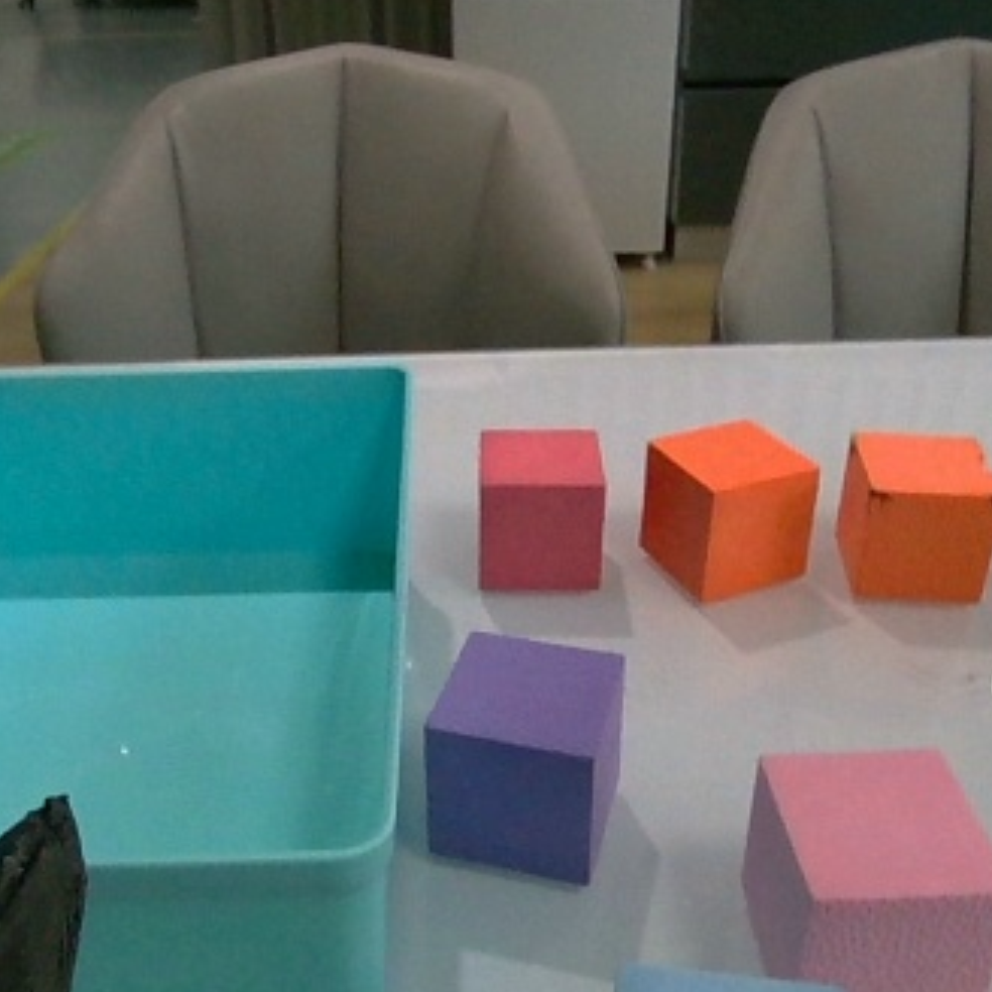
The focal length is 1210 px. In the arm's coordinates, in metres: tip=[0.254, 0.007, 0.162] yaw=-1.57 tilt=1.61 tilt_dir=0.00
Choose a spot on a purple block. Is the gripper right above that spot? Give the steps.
Purple block: pixel (524, 727)
Spot straight below the gripper: below the image
Error right in the image ≈ 0.027 m
Error up in the image ≈ 0.248 m
Image right, in the arm's axes = (cos(yaw), sin(yaw)) = (cos(-1.57), sin(-1.57)) = (0.001, -1.000)
Image up, in the arm's axes = (-sin(yaw), cos(yaw)) = (1.000, 0.001)
Move = error right × image right + error up × image up = 0.027 × (0.001, -1.000) + 0.248 × (1.000, 0.001) = (0.248, -0.027) m
Target = tip + move = (0.254, 0.007) + (0.248, -0.027) = (0.502, -0.020) m
Length of the move = √(0.248² + (-0.027)²) = 0.249 m
Lined up (within 0.02 m)? 0.249 ≥ 0.02, so no
